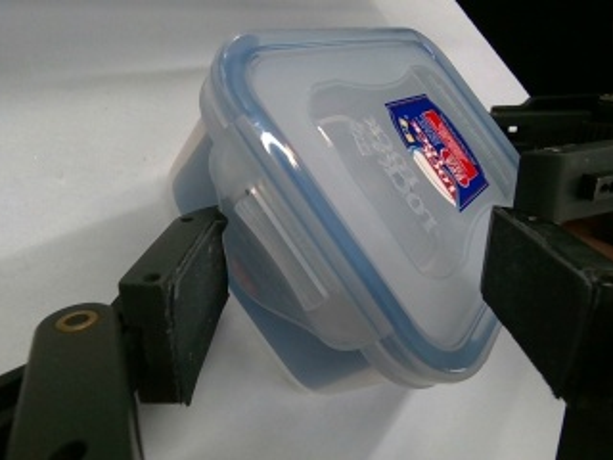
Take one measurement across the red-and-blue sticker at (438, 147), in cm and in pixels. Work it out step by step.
Physical span ≈ 3.7 cm
Opposite edges: (406, 100), (473, 200)
Span in the image = √((473 - 406)² + (200 - 100)²) = 120 px
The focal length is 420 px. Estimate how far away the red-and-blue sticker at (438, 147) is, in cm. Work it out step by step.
Distance = focal length × physical span / span in the image = 420 × 3.7 / 120 = 12.9 cm
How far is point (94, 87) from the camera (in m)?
0.129
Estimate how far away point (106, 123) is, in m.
0.126
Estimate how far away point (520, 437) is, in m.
0.175
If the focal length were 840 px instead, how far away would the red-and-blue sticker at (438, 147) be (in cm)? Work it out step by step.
Distance = focal length × physical span / span in the image = 840 × 3.7 / 120 = 25.9 cm
